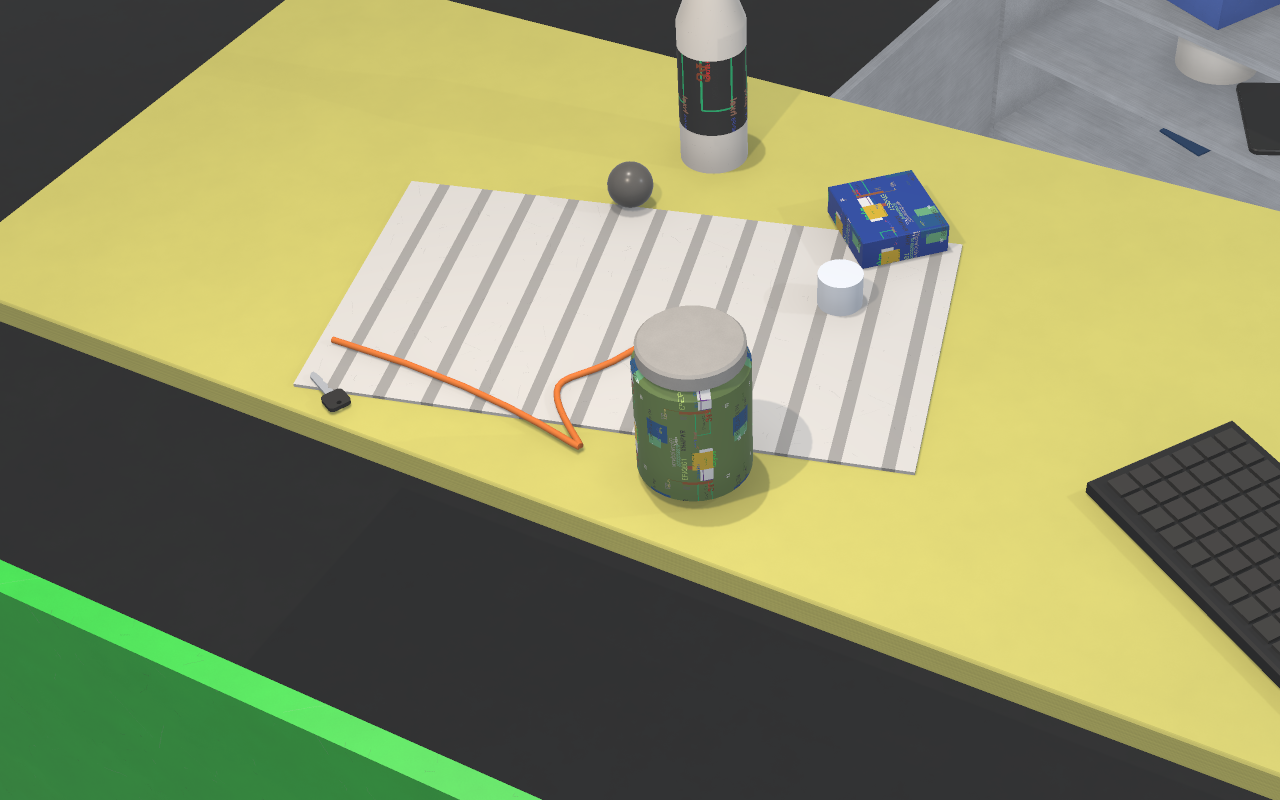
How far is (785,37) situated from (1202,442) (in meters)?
2.333

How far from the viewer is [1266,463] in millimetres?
1311

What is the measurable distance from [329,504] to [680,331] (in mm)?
1479

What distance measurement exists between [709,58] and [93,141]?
84.01 inches

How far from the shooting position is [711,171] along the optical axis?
5.347ft

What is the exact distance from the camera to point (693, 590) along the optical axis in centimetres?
251.2

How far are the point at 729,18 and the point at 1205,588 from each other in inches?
24.30

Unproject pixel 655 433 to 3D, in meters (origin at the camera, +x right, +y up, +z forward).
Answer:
(0.011, -0.023, 1.289)

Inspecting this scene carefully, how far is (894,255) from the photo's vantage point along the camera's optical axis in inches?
59.68

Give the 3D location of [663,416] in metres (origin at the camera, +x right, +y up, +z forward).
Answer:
(0.016, -0.011, 1.272)

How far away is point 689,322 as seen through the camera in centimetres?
128.8

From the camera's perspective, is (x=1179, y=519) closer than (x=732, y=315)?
Yes

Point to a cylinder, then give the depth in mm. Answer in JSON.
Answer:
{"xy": [840, 287], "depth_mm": 1455}

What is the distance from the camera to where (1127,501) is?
129.0 cm

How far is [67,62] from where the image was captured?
3601mm

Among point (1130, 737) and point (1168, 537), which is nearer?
point (1130, 737)

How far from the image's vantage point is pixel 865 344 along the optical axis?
56.99 inches

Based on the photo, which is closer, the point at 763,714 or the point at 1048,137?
the point at 763,714

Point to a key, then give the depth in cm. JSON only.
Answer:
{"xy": [331, 395], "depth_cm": 142.8}
